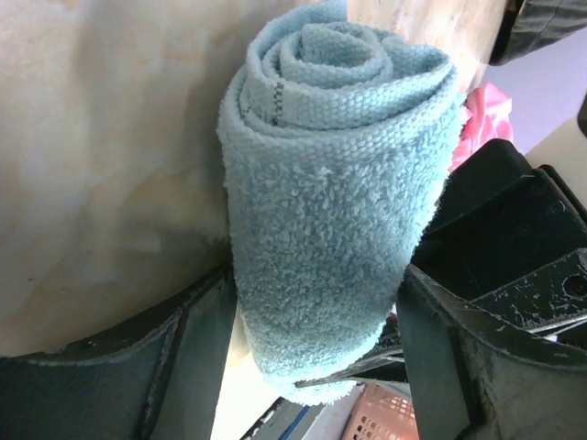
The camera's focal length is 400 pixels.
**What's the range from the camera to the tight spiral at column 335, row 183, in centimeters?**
8.3cm.

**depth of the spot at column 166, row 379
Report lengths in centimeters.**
8.2cm.

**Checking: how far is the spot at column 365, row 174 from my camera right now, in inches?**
3.2in.

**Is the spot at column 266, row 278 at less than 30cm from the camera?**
Yes.

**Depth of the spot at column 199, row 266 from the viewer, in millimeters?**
135mm.

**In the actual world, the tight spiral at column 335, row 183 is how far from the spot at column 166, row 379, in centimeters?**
5.3cm.

